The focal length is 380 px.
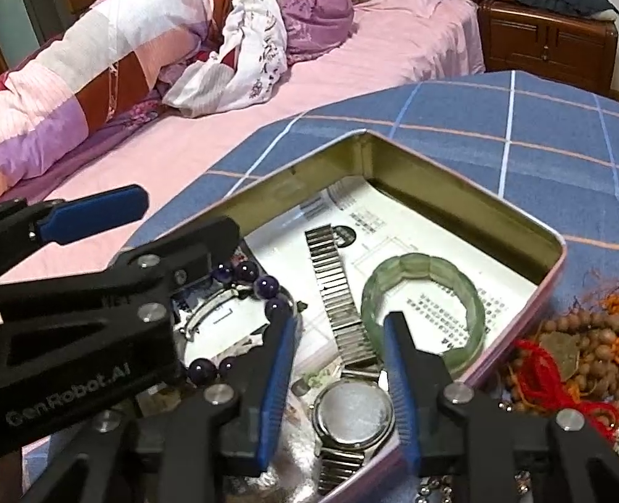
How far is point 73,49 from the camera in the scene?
581mm

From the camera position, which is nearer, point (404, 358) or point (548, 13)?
point (404, 358)

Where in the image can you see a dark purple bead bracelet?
(252, 283)

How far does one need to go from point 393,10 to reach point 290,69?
55.1 centimetres

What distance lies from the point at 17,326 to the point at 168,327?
1.53 inches

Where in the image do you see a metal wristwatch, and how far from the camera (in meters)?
[354, 413], 0.151 meters

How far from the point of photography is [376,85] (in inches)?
27.71

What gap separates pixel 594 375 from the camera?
0.385ft

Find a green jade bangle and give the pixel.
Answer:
[422,293]

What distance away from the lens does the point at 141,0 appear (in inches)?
24.18

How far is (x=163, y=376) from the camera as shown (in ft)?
0.282

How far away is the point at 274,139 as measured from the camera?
0.307m

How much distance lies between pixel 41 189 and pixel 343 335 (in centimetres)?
77.2

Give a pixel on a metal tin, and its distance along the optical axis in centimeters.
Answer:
[467, 193], 18.3 centimeters

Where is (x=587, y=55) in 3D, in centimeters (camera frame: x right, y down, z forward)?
(95.1, -66.4, 91.0)

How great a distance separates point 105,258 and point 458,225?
1.520ft

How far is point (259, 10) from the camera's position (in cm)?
77.8

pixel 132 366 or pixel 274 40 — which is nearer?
pixel 132 366

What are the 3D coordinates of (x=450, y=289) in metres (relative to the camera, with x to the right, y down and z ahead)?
(0.073, 0.021, 0.188)

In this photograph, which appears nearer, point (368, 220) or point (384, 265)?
point (384, 265)

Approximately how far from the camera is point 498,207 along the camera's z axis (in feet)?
0.551
